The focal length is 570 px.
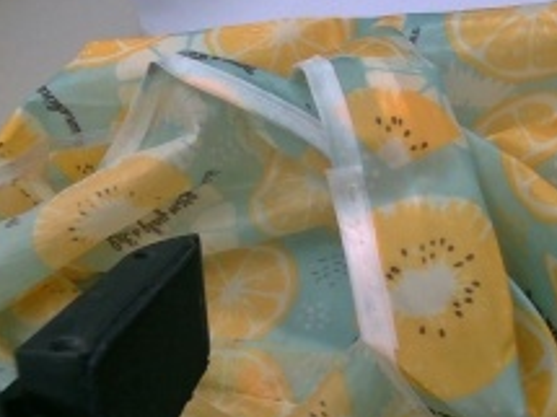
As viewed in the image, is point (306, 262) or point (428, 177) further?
point (306, 262)

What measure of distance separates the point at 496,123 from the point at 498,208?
2.15 inches

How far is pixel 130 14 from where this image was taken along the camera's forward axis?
360mm

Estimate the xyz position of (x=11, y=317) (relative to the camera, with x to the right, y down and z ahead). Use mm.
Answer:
(-80, 33, 186)

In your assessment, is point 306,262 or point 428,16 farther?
point 306,262

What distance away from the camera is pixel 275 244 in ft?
0.682

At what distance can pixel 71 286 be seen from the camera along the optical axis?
192mm

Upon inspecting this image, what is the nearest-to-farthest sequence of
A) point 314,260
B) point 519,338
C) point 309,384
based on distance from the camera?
point 519,338
point 309,384
point 314,260

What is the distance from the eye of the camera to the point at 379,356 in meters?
0.126

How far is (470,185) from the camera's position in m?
0.130

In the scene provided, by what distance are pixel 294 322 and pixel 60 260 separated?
0.075 metres

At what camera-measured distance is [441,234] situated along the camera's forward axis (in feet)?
0.415

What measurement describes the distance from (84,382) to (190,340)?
0.028 metres

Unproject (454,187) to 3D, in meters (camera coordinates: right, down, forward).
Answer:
(0.042, -0.005, 0.131)

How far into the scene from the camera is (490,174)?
0.436 feet

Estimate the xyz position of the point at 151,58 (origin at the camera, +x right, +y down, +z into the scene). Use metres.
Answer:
(-0.037, -0.046, 0.183)

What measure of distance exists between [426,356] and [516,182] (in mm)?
47

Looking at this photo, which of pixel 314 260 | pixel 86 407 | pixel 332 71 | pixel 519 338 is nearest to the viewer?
pixel 86 407

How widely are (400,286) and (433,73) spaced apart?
57mm

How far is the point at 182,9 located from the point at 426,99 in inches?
11.63

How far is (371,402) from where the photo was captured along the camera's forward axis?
0.141m

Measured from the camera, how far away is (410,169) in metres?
0.133

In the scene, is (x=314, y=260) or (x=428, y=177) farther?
(x=314, y=260)
